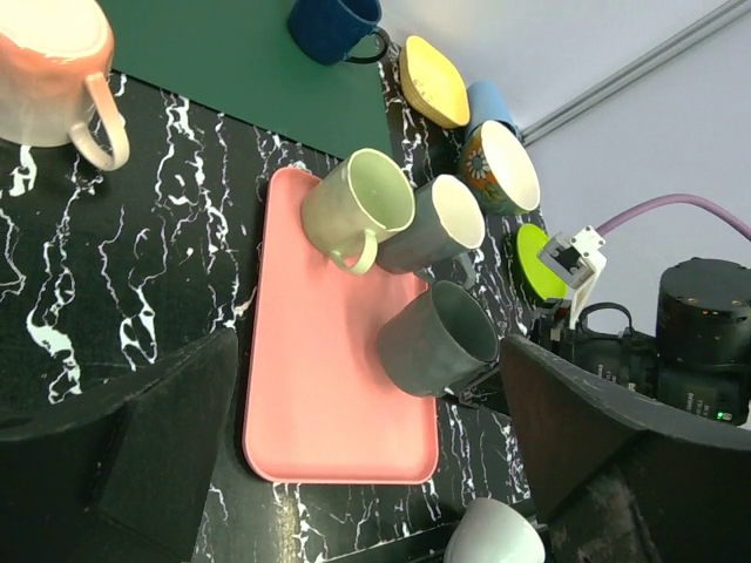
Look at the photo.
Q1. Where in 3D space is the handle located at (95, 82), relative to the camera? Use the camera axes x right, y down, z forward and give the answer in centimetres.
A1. (-18.4, -13.3, 29.6)

